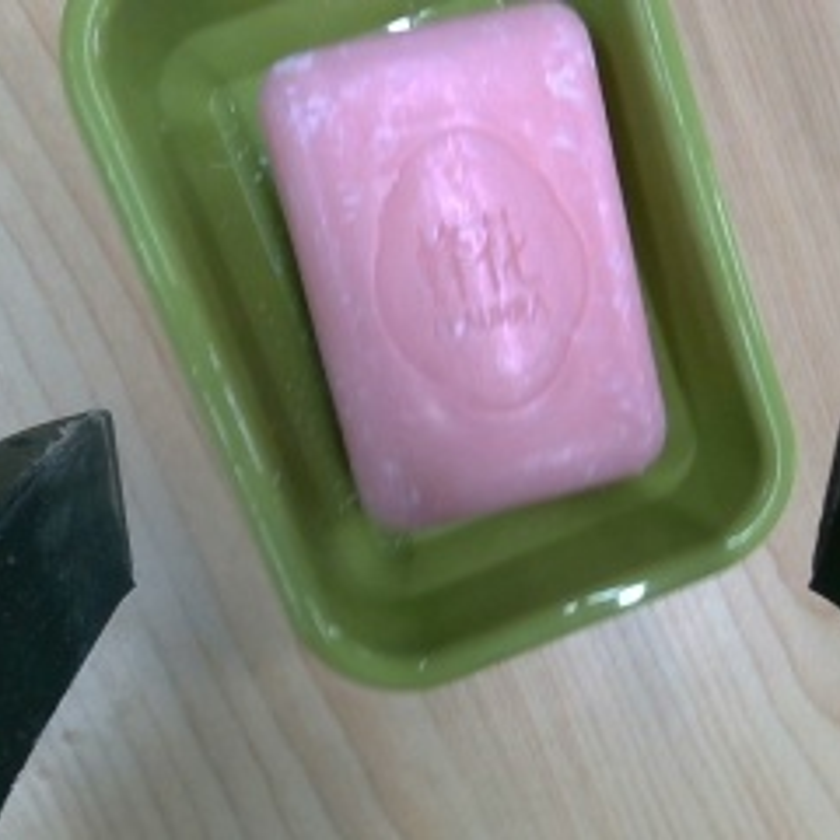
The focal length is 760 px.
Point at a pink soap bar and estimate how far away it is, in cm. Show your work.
Position in the image: (439, 138)
Edges: (309, 301), (624, 233)
Span in pixels = sqrt((624 - 309)**2 + (301 - 233)**2) = 322 px
Real span ~ 4.7 cm
Distance from the camera = focal length * real span / span in pixels = 760 * 4.7 / 322 = 11.1 cm
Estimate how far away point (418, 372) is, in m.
0.111
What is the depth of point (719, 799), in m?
0.177
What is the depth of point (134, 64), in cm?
11.4
